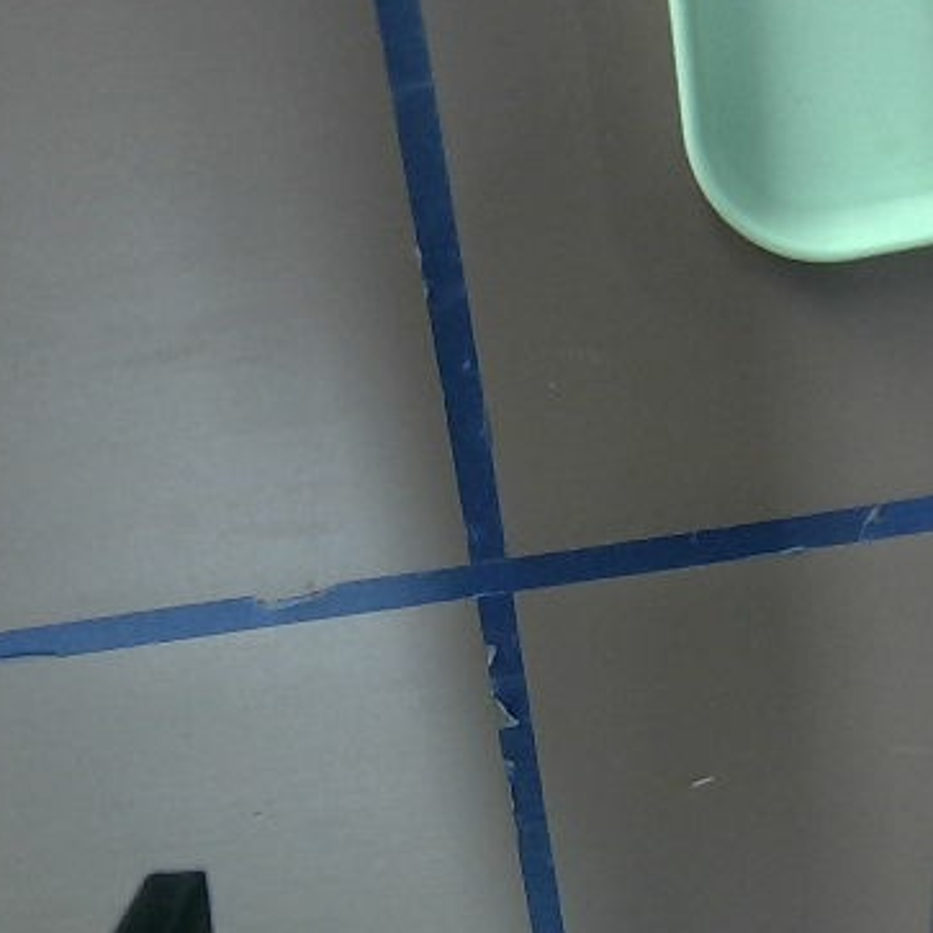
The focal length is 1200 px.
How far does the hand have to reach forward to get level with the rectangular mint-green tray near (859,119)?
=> 5.5 inches
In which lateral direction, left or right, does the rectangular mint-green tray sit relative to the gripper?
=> right
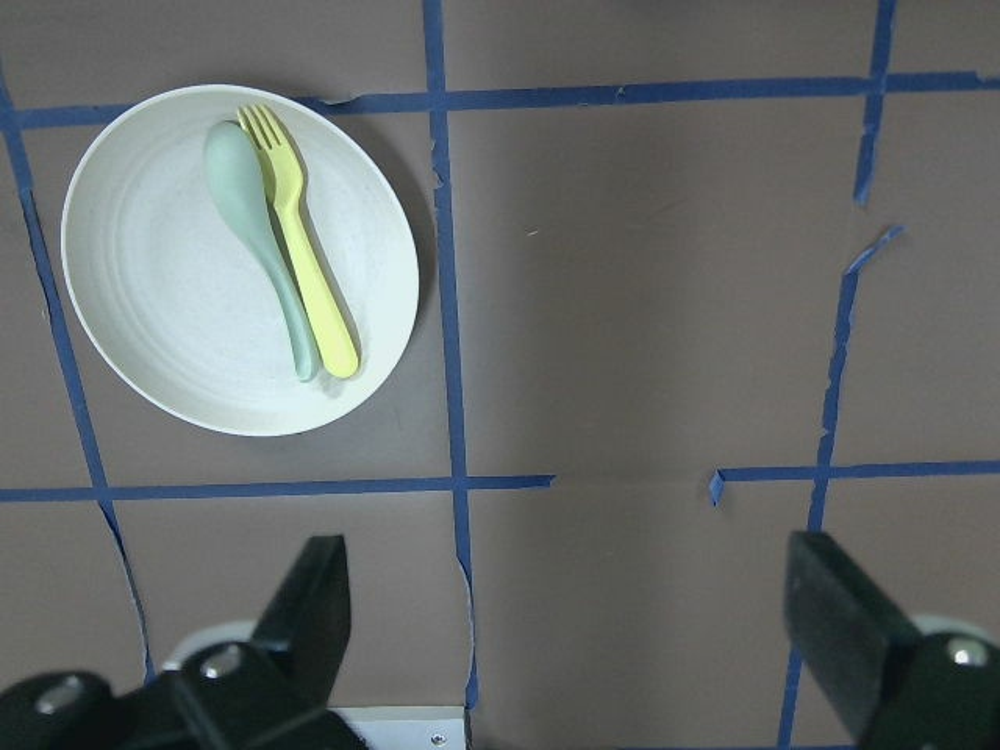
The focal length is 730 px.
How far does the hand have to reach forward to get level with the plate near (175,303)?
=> 11.3 inches
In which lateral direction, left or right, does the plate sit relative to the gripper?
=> left
